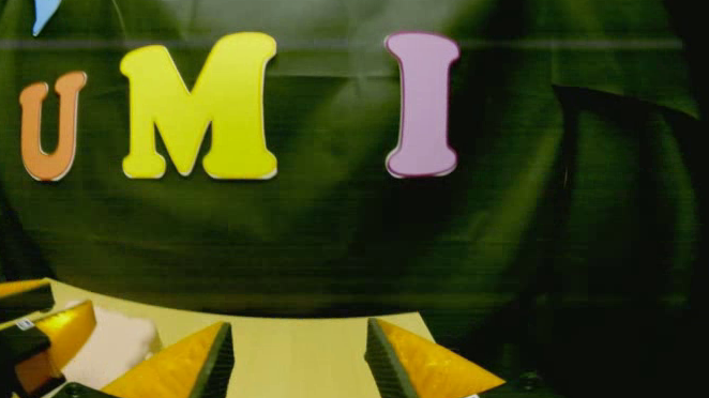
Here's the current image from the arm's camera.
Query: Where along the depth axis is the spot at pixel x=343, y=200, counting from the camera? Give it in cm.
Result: Looking through the camera, the spot at pixel x=343, y=200 is about 78.3 centimetres away.
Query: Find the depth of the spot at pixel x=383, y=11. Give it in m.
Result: Relative to the camera, the spot at pixel x=383, y=11 sits at a depth of 0.692 metres.
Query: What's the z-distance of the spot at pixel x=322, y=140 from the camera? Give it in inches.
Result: The spot at pixel x=322, y=140 lies at roughly 29.2 inches from the camera.
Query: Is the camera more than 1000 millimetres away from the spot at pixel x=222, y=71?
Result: nope
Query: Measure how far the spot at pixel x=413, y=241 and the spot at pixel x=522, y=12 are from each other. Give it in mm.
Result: The distance separating the spot at pixel x=413, y=241 and the spot at pixel x=522, y=12 is roughly 749 millimetres.
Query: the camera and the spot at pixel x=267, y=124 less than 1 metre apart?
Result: yep
